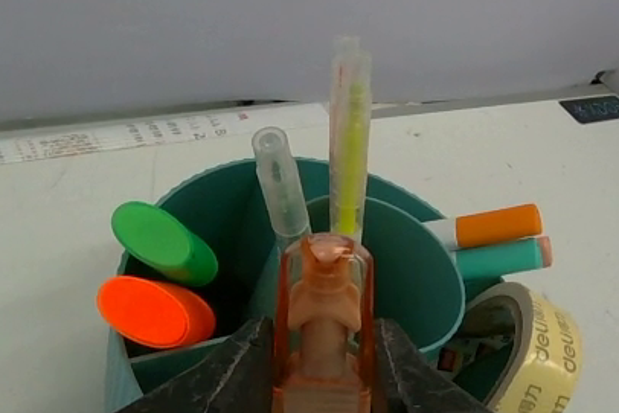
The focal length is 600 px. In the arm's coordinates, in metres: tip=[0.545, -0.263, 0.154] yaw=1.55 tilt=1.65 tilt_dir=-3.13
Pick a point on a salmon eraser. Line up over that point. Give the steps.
Salmon eraser: pixel (319, 389)
Going straight down, the gripper lands at: (320, 332)
Error right in the image ≈ -0.001 m
Error up in the image ≈ -0.018 m
Image right, in the arm's axes = (cos(yaw), sin(yaw)) = (cos(1.55), sin(1.55)) = (0.021, 1.000)
Image up, in the arm's axes = (-sin(yaw), cos(yaw)) = (-1.000, 0.021)
Move = error right × image right + error up × image up = -0.001 × (0.021, 1.000) + (-0.018) × (-1.000, 0.021) = (0.018, -0.001) m
Goal = tip + move = (0.545, -0.263) + (0.018, -0.001) = (0.563, -0.264) m
Length of the move = √(0.018² + (-0.001)²) = 0.018 m
Lined up already (within 0.02 m)? 0.018 < 0.02, so yes
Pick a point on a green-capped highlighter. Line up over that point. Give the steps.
Green-capped highlighter: pixel (163, 241)
Going straight down, the gripper lands at: (320, 332)
Error right in the image ≈ -0.044 m
Error up in the image ≈ 0.029 m
Image right, in the arm's axes = (cos(yaw), sin(yaw)) = (cos(1.55), sin(1.55)) = (0.021, 1.000)
Image up, in the arm's axes = (-sin(yaw), cos(yaw)) = (-1.000, 0.021)
Move = error right × image right + error up × image up = -0.044 × (0.021, 1.000) + 0.029 × (-1.000, 0.021) = (-0.030, -0.043) m
Goal = tip + move = (0.545, -0.263) + (-0.030, -0.043) = (0.515, -0.306) m
Length of the move = √((-0.030)² + (-0.043)²) = 0.052 m
Lined up already (within 0.02 m)? 0.052 ≥ 0.02, so no
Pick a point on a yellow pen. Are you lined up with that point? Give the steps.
Yellow pen: pixel (349, 122)
Going straight down, the gripper lands at: (320, 332)
Error right in the image ≈ -0.002 m
Error up in the image ≈ 0.055 m
Image right, in the arm's axes = (cos(yaw), sin(yaw)) = (cos(1.55), sin(1.55)) = (0.021, 1.000)
Image up, in the arm's axes = (-sin(yaw), cos(yaw)) = (-1.000, 0.021)
Move = error right × image right + error up × image up = -0.002 × (0.021, 1.000) + 0.055 × (-1.000, 0.021) = (-0.055, -0.001) m
Goal = tip + move = (0.545, -0.263) + (-0.055, -0.001) = (0.490, -0.264) m
Length of the move = √((-0.055)² + (-0.001)²) = 0.055 m
Lined up (within 0.02 m)? 0.055 ≥ 0.02, so no
